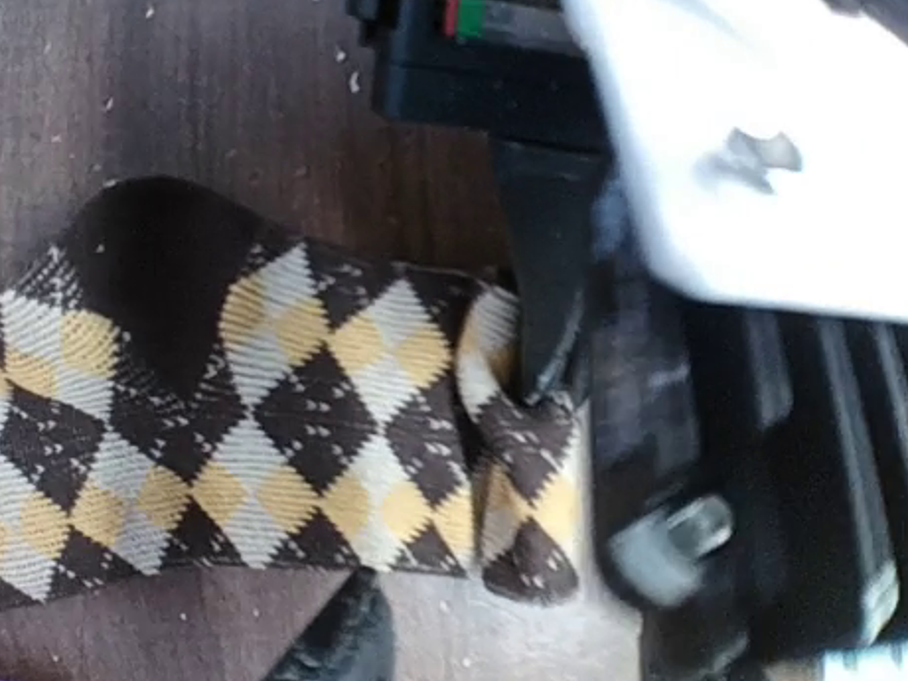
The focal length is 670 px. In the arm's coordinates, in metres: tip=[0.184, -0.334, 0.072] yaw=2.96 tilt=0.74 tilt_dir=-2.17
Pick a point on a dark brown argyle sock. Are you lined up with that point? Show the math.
Dark brown argyle sock: pixel (206, 389)
Going straight down, the gripper lands at: (429, 535)
Gap right in the picture ≈ -0.053 m
Gap up in the picture ≈ 0.032 m
Picture right, in the arm's axes = (cos(yaw), sin(yaw)) = (cos(2.96), sin(2.96)) = (-0.984, 0.181)
Picture up, in the arm's axes = (-sin(yaw), cos(yaw)) = (-0.181, -0.984)
Move = gap right × picture right + gap up × picture up = -0.053 × (-0.984, 0.181) + 0.032 × (-0.181, -0.984) = (0.046, -0.041) m
Target = tip + move = (0.184, -0.334) + (0.046, -0.041) = (0.230, -0.375) m
Distance to move = √(0.046² + (-0.041)²) = 0.062 m
Lined up (within 0.02 m)? 0.062 ≥ 0.02, so no
